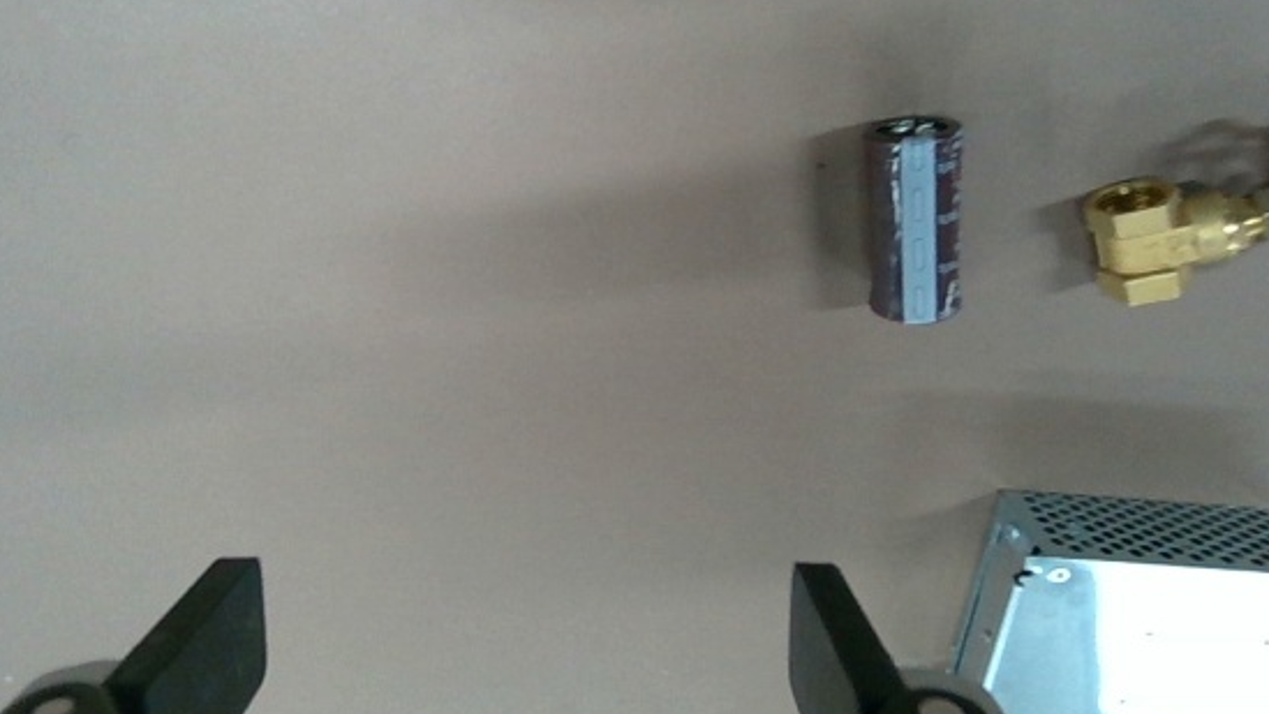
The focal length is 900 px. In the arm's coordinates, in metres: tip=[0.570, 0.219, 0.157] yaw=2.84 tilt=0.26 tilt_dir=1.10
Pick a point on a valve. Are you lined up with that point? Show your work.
Valve: at (1154, 227)
Spot straight below the gripper: (573, 291)
Gap right in the picture ≈ 0.183 m
Gap up in the picture ≈ 0.031 m
Picture right, in the arm's axes = (cos(yaw), sin(yaw)) = (cos(2.84), sin(2.84)) = (-0.955, 0.297)
Picture up, in the arm's axes = (-sin(yaw), cos(yaw)) = (-0.297, -0.955)
Move = gap right · picture right + gap up · picture up = 0.183 · (-0.955, 0.297) + 0.031 · (-0.297, -0.955) = (-0.184, 0.025) m
New position = tip + move = (0.570, 0.219) + (-0.184, 0.025) = (0.386, 0.244) m
Length of the move = √((-0.184)² + 0.025²) = 0.186 m
Lined up (within 0.02 m)? 0.186 ≥ 0.02, so no
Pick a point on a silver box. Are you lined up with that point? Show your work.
Silver box: at (1117, 611)
Spot straight below the gripper: (573, 291)
Gap right in the picture ≈ 0.192 m
Gap up in the picture ≈ -0.109 m
Picture right, in the arm's axes = (cos(yaw), sin(yaw)) = (cos(2.84), sin(2.84)) = (-0.955, 0.297)
Picture up, in the arm's axes = (-sin(yaw), cos(yaw)) = (-0.297, -0.955)
Move = gap right · picture right + gap up · picture up = 0.192 · (-0.955, 0.297) + (-0.109) · (-0.297, -0.955) = (-0.151, 0.161) m
New position = tip + move = (0.570, 0.219) + (-0.151, 0.161) = (0.419, 0.380) m
Length of the move = √((-0.151)² + 0.161²) = 0.221 m
Lined up (within 0.02 m)? 0.221 ≥ 0.02, so no
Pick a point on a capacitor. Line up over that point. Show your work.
Capacitor: at (911, 153)
Spot straight below the gripper: (573, 291)
Gap right in the picture ≈ 0.103 m
Gap up in the picture ≈ 0.055 m
Picture right, in the arm's axes = (cos(yaw), sin(yaw)) = (cos(2.84), sin(2.84)) = (-0.955, 0.297)
Picture up, in the arm's axes = (-sin(yaw), cos(yaw)) = (-0.297, -0.955)
Move = gap right · picture right + gap up · picture up = 0.103 · (-0.955, 0.297) + 0.055 · (-0.297, -0.955) = (-0.115, -0.022) m
New position = tip + move = (0.570, 0.219) + (-0.115, -0.022) = (0.455, 0.197) m
Length of the move = √((-0.115)² + (-0.022)²) = 0.117 m
Lined up before the move (within 0.02 m)? 0.117 ≥ 0.02, so no
